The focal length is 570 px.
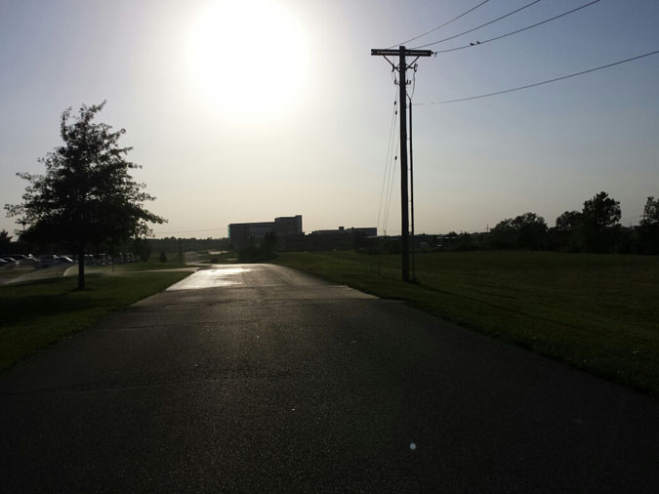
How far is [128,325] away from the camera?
43.6 feet

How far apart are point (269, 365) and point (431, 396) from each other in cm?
273

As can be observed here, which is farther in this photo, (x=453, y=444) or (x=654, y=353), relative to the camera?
(x=654, y=353)

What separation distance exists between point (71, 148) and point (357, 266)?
31.6 m

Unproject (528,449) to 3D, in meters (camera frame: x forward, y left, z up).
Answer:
(4.66, -1.62, -1.65)

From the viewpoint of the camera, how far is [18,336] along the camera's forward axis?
38.3 ft

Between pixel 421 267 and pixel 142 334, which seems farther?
pixel 421 267

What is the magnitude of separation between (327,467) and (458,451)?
3.59 ft

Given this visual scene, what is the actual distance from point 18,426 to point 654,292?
112 feet

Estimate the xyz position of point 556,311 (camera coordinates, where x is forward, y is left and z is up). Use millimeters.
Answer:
(18109, -7191, -2052)

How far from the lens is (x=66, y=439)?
16.9ft

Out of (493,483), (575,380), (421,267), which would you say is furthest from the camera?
(421,267)

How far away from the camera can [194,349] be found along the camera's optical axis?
9.75m

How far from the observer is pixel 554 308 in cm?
2011

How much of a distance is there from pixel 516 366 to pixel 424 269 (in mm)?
45408

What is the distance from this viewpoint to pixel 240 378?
7.50 metres

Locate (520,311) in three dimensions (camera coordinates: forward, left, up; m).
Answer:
(16.41, -5.48, -1.86)

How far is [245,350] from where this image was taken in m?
9.48

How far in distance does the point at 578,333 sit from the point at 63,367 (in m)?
9.77

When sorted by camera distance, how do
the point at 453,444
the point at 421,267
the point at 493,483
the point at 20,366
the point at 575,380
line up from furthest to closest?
the point at 421,267 → the point at 20,366 → the point at 575,380 → the point at 453,444 → the point at 493,483

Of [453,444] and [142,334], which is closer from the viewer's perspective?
[453,444]

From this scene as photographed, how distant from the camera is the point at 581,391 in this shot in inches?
259

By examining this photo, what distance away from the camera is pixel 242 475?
425 centimetres
